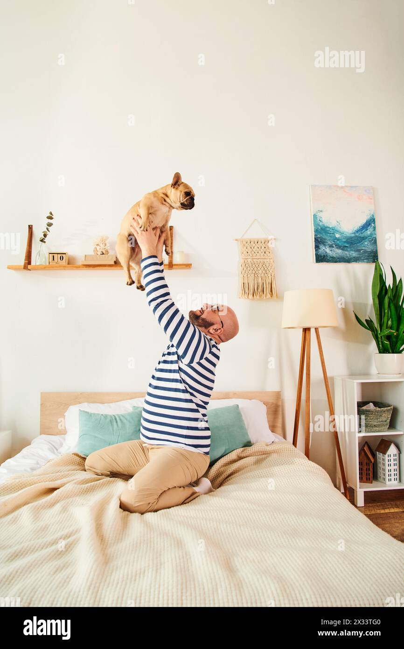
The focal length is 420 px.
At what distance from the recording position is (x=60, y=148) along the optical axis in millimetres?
2830

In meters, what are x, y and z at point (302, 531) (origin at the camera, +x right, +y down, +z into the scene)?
(0.31, 0.63, 1.29)

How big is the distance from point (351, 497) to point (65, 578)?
223 cm

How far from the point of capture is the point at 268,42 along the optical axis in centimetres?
298

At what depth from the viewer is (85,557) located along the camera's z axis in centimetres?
108

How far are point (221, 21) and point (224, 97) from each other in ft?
1.80

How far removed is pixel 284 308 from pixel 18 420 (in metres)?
1.88

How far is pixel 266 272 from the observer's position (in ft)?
9.27

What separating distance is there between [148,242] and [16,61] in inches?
92.2

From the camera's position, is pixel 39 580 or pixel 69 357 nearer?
pixel 39 580

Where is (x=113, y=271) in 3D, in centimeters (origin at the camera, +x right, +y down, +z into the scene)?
(-59, -35, 280)

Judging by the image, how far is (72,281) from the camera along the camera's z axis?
2.80 m

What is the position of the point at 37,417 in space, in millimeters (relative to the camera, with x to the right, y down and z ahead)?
(-1073, 604, 2748)

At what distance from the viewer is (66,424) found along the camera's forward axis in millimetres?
2424

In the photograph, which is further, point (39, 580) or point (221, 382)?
point (221, 382)

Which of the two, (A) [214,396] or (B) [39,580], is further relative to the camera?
(A) [214,396]

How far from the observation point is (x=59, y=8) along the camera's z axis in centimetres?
287

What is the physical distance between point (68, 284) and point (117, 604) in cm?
219

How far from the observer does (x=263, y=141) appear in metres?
2.95

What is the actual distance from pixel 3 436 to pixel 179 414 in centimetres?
144

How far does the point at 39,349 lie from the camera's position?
277cm
